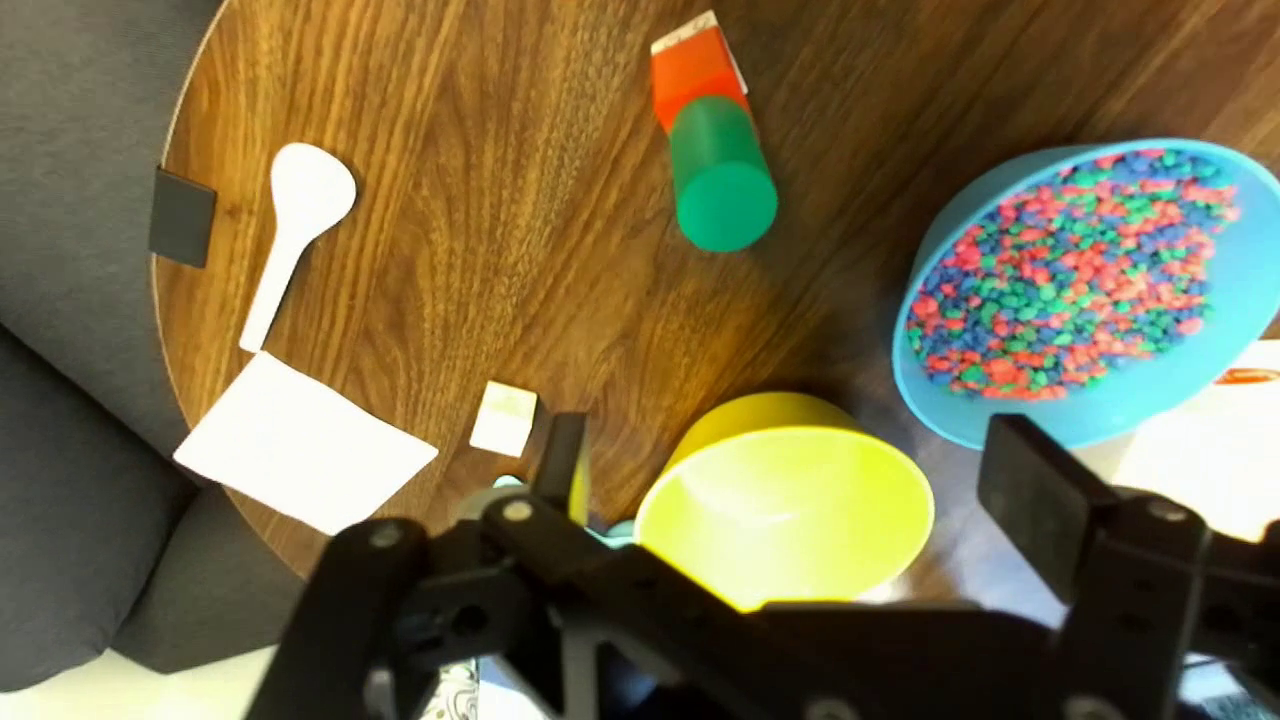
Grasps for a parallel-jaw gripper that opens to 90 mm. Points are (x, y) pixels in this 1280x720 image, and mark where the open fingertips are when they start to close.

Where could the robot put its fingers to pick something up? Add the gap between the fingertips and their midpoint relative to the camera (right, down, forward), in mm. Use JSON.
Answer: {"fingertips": [[463, 399], [548, 417]], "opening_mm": 52, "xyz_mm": [-85, 28, 447]}

